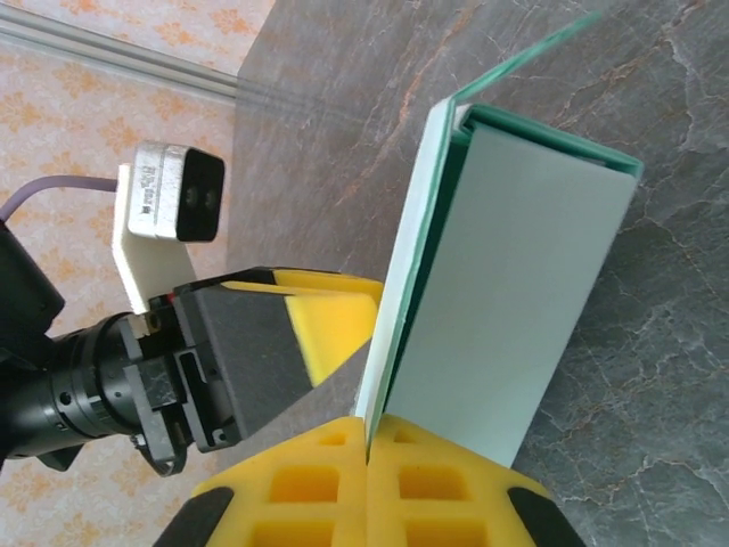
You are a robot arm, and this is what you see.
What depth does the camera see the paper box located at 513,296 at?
roughly 110 mm
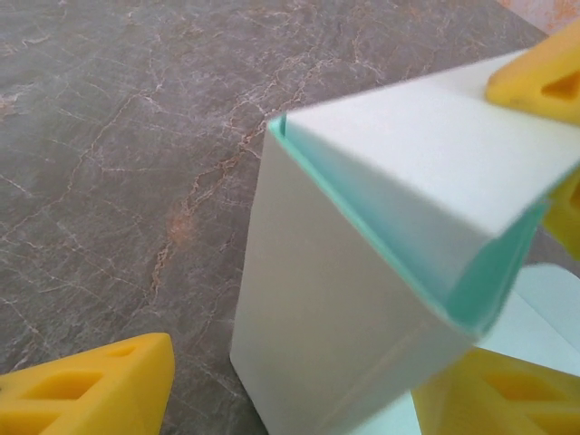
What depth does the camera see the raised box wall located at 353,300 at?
roughly 57 mm
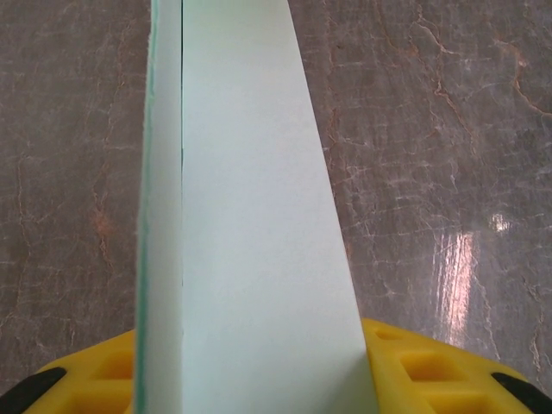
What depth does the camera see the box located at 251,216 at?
roughly 80 mm
